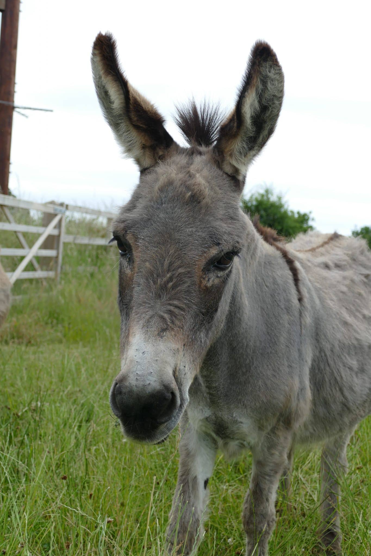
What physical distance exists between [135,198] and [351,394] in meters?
1.95

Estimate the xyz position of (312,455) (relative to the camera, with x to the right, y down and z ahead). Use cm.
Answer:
(107, 149, 403)

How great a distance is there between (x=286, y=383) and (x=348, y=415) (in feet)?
3.11

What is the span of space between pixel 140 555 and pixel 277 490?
1.28 meters

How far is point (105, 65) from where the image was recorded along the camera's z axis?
7.43 feet

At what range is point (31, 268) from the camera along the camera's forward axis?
960 cm

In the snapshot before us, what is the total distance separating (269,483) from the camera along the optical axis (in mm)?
2500

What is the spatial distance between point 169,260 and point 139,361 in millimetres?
434

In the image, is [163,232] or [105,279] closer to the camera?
[163,232]

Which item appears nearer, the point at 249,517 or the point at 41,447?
the point at 249,517

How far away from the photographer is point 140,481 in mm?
3033

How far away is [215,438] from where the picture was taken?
8.47 ft

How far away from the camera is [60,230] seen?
994 cm

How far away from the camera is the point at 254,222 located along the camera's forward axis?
10.2 feet

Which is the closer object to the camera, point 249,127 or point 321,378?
point 249,127

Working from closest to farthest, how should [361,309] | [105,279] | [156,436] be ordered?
[156,436]
[361,309]
[105,279]

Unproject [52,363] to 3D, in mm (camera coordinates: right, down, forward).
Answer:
(-1406, 906, 5098)

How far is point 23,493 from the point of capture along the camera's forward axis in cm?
265

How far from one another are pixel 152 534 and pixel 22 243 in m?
6.94

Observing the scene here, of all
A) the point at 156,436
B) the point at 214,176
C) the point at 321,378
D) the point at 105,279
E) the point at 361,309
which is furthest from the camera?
the point at 105,279

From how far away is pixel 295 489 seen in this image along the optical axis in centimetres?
337

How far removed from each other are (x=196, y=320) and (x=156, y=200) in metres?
0.53

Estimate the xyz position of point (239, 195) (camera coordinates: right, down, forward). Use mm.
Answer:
(258, -398, 2307)
